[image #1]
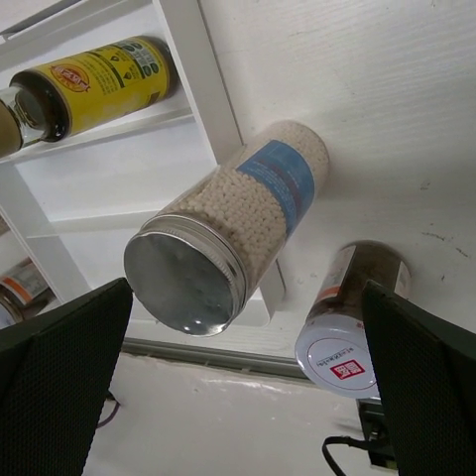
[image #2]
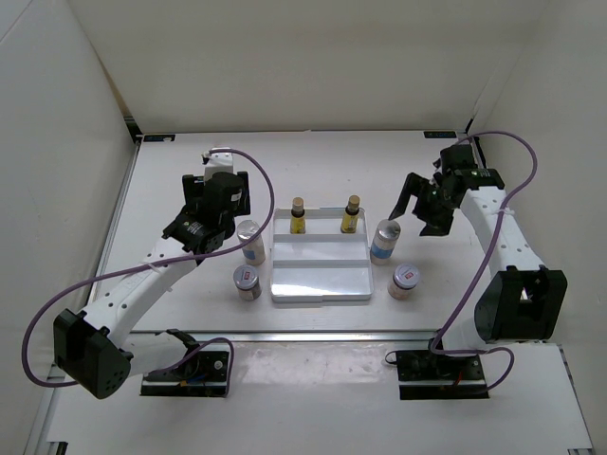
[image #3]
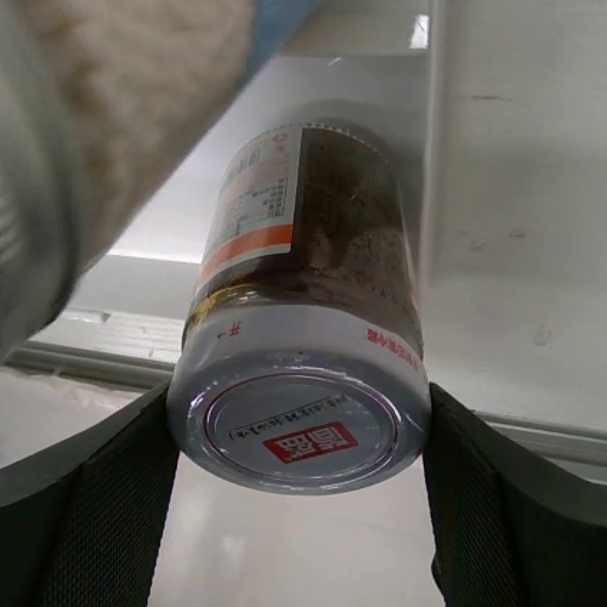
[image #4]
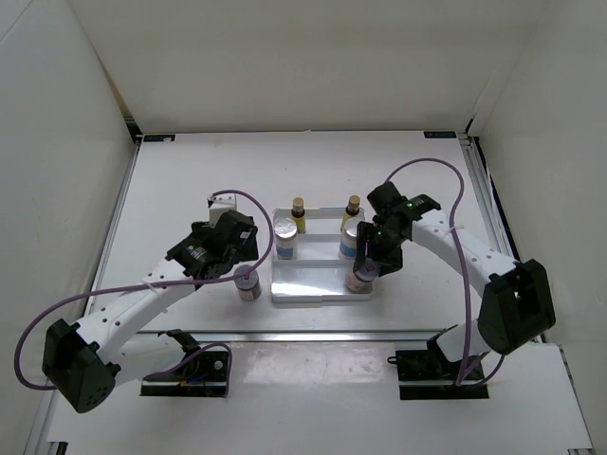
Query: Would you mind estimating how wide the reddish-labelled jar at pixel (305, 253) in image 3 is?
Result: 55 millimeters.
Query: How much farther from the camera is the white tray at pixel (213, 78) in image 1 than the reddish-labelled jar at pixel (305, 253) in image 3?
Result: 127 millimeters.
